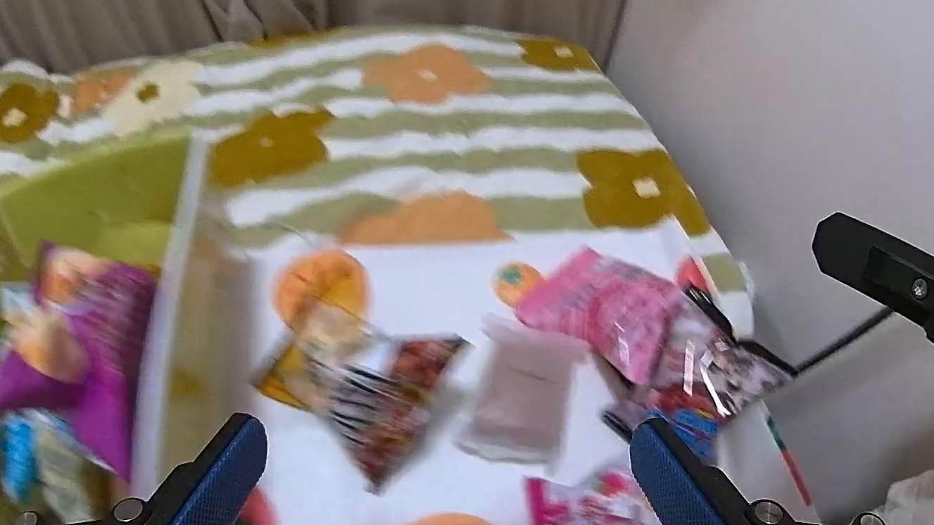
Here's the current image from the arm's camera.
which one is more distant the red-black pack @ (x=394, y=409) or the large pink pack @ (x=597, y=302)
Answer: The large pink pack
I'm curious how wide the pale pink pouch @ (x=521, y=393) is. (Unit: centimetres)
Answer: Approx. 7.0 cm
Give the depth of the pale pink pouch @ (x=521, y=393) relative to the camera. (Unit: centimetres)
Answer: Approx. 30.2 cm
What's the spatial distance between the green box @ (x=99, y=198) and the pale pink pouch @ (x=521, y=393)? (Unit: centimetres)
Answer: Approx. 39.4 cm
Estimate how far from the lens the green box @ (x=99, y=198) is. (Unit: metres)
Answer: Approx. 0.281 m
